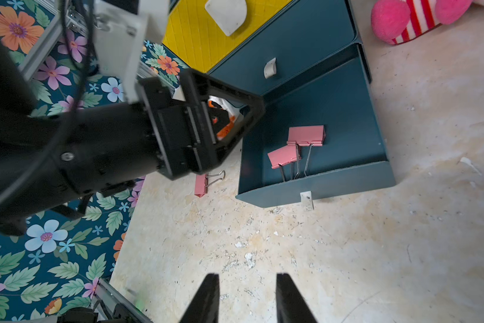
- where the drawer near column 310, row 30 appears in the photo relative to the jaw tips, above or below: Above.
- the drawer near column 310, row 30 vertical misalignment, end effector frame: Up by 120 mm.
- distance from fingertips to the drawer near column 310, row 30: 237 mm.
